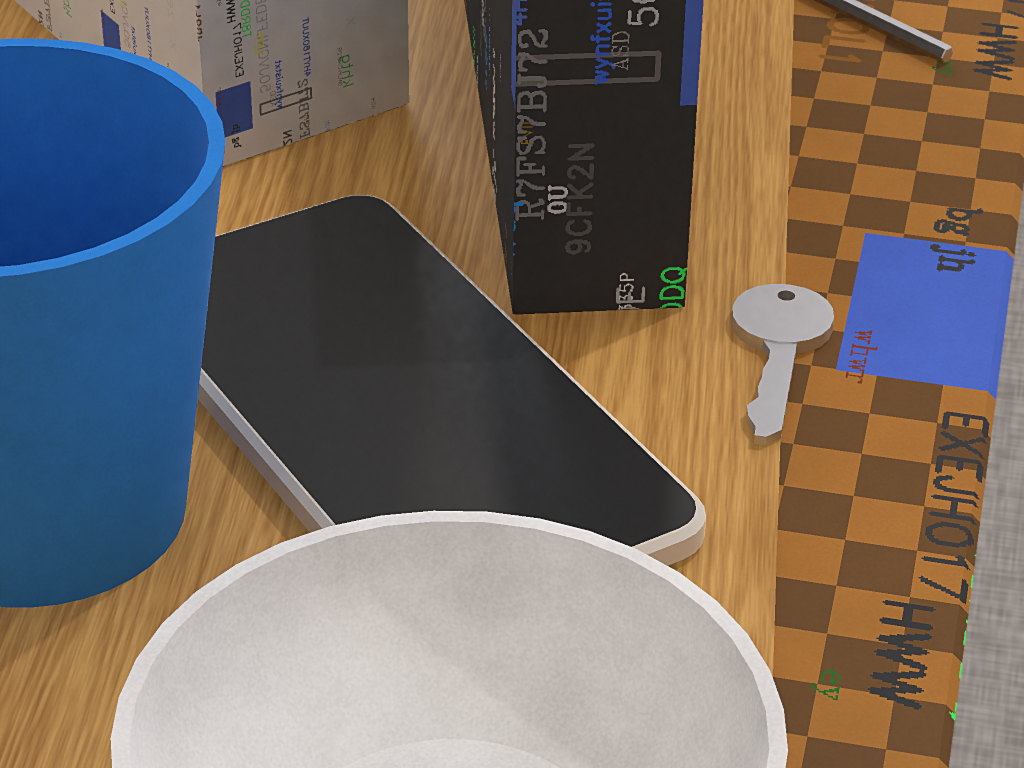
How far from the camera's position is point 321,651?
1.530 ft

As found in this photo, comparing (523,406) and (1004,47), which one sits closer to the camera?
(523,406)

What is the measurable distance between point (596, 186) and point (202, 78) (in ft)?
0.353

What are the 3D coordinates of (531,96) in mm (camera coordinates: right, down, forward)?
(4, -60, 548)

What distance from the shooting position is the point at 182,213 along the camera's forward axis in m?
0.458

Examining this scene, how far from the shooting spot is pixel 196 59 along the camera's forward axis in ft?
2.006

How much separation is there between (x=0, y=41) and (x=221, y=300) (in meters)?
0.088

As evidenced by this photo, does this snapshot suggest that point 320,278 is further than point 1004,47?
No

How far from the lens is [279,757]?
45.7cm

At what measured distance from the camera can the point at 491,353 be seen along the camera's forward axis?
21.88 inches

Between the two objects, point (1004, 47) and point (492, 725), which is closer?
point (492, 725)

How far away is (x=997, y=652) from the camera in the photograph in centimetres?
155.0

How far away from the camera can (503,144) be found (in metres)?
0.586

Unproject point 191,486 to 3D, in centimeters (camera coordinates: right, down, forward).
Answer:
(-6.5, 2.1, 53.2)

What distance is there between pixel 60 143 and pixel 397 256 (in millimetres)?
97

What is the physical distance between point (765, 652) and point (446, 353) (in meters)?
0.105

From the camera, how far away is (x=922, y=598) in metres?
0.507
